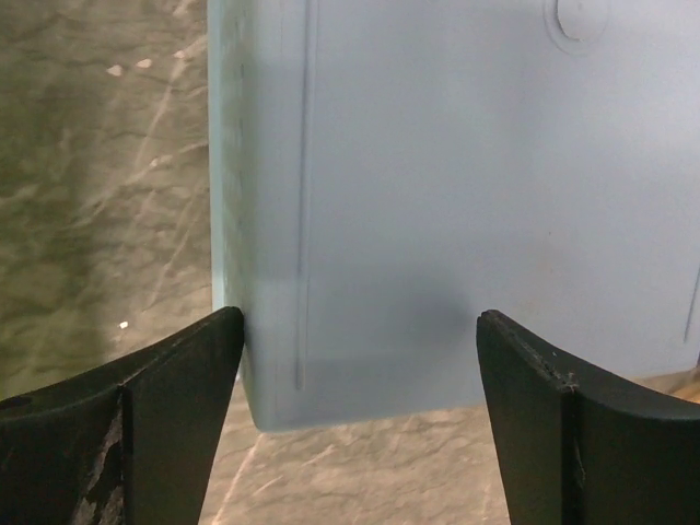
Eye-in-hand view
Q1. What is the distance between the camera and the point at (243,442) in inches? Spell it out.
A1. Nine inches.

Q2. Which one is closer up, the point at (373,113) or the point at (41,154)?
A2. The point at (373,113).

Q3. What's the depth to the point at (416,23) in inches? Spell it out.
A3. Five inches.

